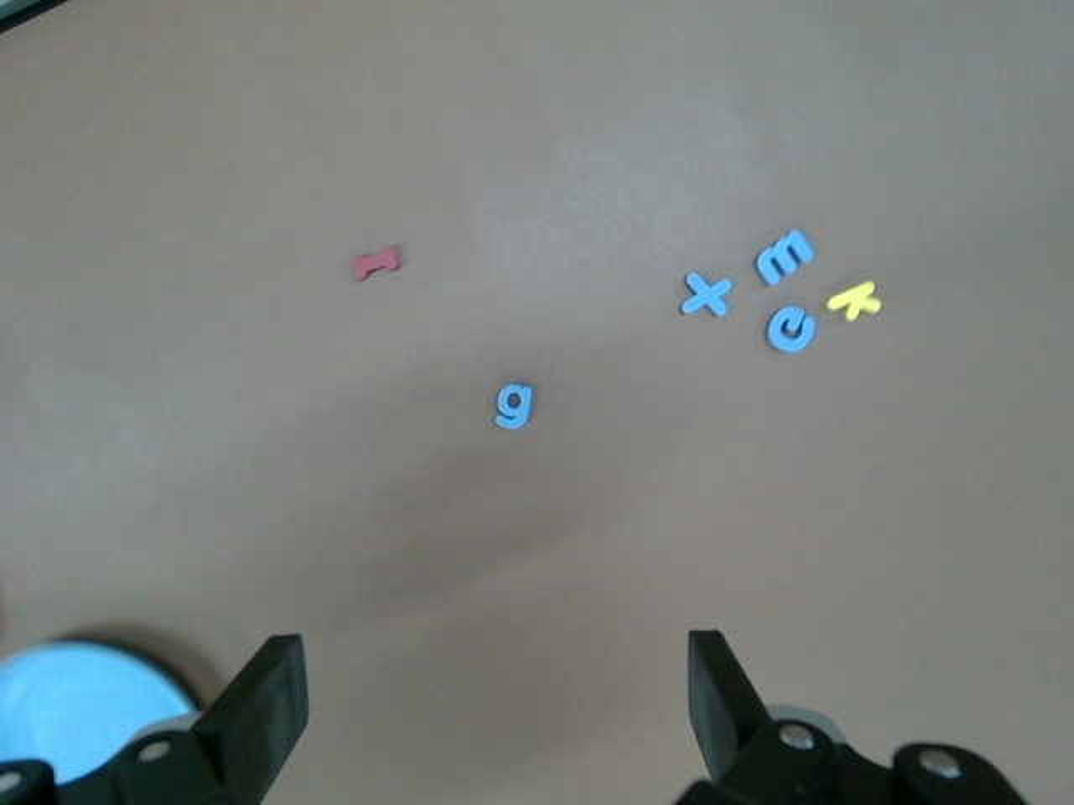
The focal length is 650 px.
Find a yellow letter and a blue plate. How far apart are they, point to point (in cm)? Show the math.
Yellow letter: pixel (853, 302), depth: about 46.5 cm
Blue plate: pixel (76, 690), depth: about 52.3 cm
Difference in the image plane: about 67.5 cm
Depth difference = 52.3 - 46.5 = 5.8 cm
Straight-line distance = sqrt(difference in the image plane^2 + depth difference^2) = sqrt(67.5^2 + 5.8^2) = 67.7 cm
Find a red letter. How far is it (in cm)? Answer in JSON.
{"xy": [376, 264], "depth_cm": 46.9}
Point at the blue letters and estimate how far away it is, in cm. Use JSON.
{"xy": [705, 296], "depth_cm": 46.5}
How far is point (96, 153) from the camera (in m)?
0.46
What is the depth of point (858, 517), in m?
0.50
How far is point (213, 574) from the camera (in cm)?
51.6
